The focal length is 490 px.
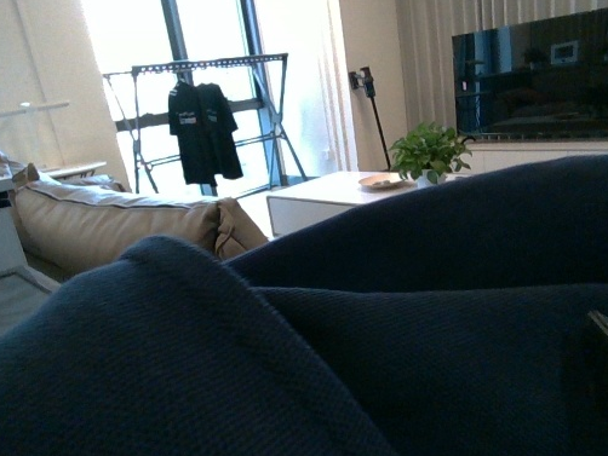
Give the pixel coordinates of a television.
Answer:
(555,69)

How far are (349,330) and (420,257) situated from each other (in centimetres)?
3.5

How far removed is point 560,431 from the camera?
0.086 meters

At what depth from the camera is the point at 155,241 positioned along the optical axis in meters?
0.081

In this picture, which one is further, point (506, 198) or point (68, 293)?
point (506, 198)

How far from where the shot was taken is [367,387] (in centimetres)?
8.5

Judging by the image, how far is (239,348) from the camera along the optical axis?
72 millimetres

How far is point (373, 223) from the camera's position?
0.382ft

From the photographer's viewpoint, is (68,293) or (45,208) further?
(45,208)

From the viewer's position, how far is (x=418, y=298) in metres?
0.093

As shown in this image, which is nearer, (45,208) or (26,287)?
(26,287)

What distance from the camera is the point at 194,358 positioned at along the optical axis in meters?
0.070

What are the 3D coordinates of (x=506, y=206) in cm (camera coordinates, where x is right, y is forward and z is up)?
(4.9, 11.4, 0.5)

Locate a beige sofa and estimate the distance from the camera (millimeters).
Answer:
(115, 228), 829 millimeters

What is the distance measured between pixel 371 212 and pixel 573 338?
2.04 inches

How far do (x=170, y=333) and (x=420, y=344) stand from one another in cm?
4.5

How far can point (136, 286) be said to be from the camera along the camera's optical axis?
7.5 centimetres

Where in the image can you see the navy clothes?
(345, 373)

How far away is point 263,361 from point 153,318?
1.7cm

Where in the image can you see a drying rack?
(212,63)

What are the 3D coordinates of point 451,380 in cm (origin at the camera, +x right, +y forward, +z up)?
(2.7, 8.7, -2.8)

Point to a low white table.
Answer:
(333,194)
